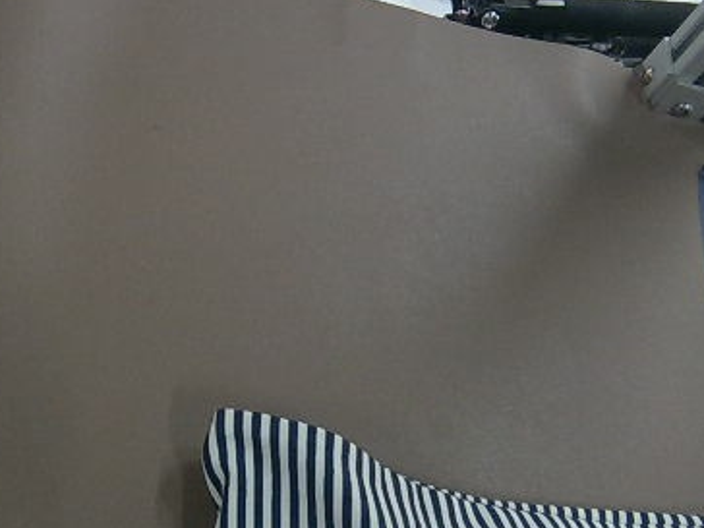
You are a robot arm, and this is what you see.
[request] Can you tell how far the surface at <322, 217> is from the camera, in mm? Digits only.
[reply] 397
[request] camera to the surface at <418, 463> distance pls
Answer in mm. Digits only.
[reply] 352
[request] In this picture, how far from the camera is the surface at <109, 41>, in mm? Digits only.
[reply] 410
